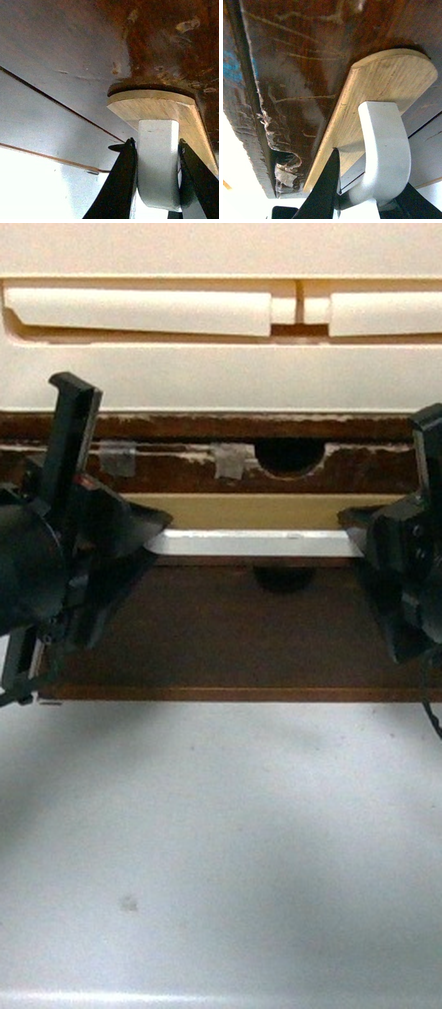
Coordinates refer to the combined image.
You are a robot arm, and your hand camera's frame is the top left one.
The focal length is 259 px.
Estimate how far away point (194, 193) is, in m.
0.073
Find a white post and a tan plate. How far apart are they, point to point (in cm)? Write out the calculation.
White post: pixel (157, 161), depth ≈ 8.8 cm
Tan plate: pixel (163, 110), depth ≈ 8.1 cm
Gap in the image plane ≈ 1.8 cm
Depth gap = 8.8 − 8.1 = 0.7 cm
Distance = √(gap in the image plane² + depth gap²) = √(1.8² + 0.7²) = 1.9 cm
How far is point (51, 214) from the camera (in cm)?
26.6
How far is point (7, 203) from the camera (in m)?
0.214
